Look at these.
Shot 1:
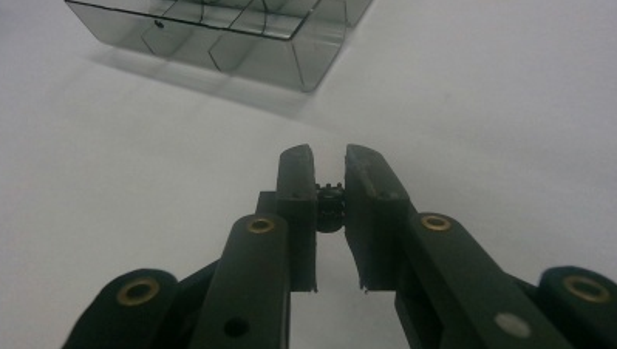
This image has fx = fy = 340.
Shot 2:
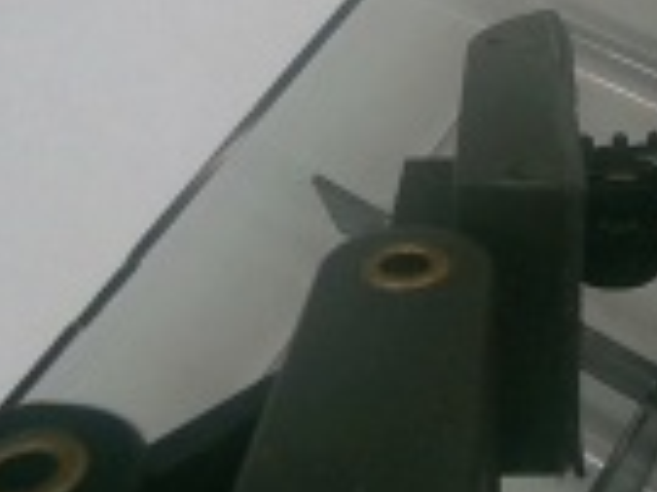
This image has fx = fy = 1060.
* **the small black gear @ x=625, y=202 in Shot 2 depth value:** 10.1 cm.
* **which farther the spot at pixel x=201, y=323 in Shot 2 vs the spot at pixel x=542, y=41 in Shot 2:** The spot at pixel x=201, y=323 in Shot 2.
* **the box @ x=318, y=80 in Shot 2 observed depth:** 14.9 cm.
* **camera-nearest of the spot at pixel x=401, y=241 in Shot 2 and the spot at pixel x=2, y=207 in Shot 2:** The spot at pixel x=401, y=241 in Shot 2.
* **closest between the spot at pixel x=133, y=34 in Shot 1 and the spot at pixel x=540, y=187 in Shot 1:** The spot at pixel x=540, y=187 in Shot 1.
